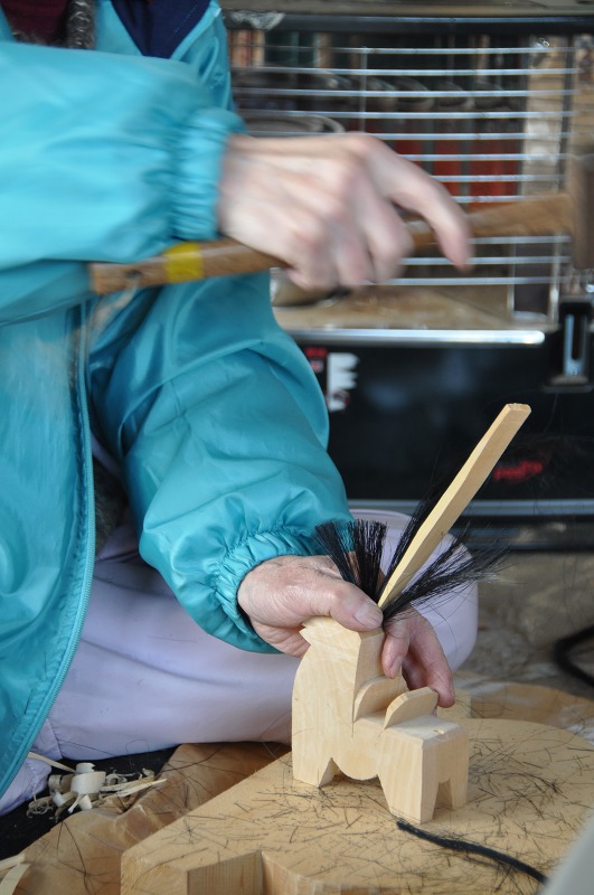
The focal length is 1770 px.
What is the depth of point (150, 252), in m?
1.04
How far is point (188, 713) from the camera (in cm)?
146.4
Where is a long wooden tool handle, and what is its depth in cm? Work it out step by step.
Location: (254, 260)
Endpoints: (93, 280), (569, 209)
Size in the image = √((569 - 93)² + (280 - 209)²) = 481 px
Physical size ≈ 29.0 cm
Depth = focal length · physical size / size in the image = 1770 · 29.0 / 481 = 106.7 cm
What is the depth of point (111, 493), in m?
1.52
